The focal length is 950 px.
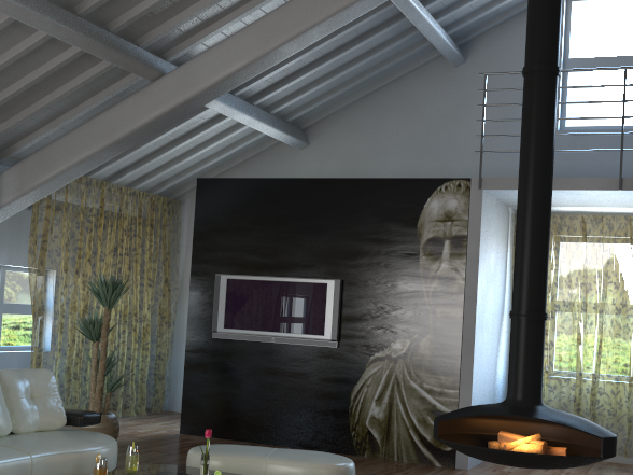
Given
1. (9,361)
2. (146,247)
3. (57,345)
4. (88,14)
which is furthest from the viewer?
(146,247)

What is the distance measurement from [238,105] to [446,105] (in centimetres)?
244

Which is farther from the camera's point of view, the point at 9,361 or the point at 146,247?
the point at 146,247

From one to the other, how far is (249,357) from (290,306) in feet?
2.21

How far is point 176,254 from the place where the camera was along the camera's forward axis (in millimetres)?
18669

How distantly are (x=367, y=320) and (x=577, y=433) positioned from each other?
111 inches

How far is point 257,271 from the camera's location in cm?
940

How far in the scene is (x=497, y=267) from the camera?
933 centimetres

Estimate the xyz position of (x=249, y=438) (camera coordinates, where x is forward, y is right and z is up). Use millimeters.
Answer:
(9262, -659, -1969)

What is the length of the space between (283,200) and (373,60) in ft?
6.47

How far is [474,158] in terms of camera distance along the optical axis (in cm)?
1041

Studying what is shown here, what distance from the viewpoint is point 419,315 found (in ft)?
28.7

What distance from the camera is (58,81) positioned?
8.13 metres

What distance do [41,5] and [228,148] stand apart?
14.4 ft

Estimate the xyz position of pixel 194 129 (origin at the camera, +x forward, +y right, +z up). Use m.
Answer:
(10.17, -1.30, 1.14)

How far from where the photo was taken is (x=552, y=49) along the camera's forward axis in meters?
6.38

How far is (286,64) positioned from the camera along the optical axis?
936 cm

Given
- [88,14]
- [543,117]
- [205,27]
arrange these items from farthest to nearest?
[205,27] > [88,14] > [543,117]

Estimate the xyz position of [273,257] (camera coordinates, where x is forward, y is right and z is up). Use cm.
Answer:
(935, -42, -20)

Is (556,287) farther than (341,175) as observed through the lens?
Yes

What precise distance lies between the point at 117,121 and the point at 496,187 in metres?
3.39

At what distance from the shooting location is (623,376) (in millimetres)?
14181

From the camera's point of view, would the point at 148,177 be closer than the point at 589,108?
No
